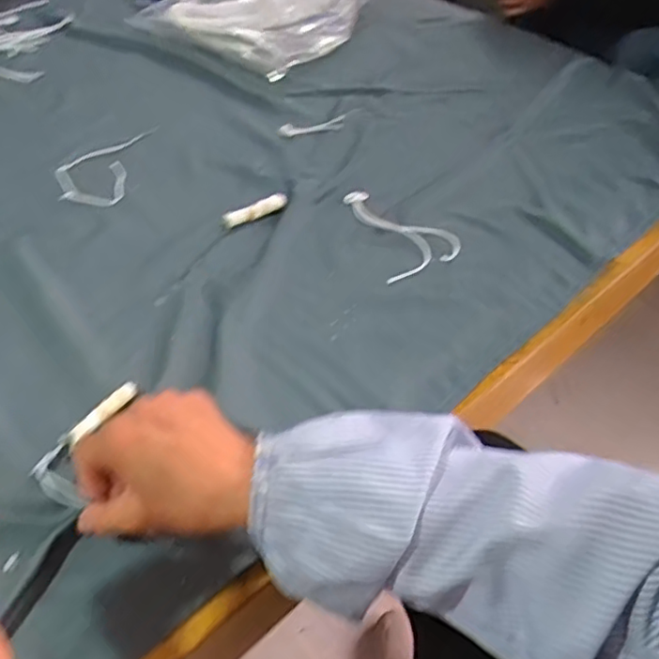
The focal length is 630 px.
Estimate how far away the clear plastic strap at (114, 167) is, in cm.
72.2
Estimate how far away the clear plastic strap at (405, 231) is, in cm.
65.6
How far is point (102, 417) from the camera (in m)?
0.470
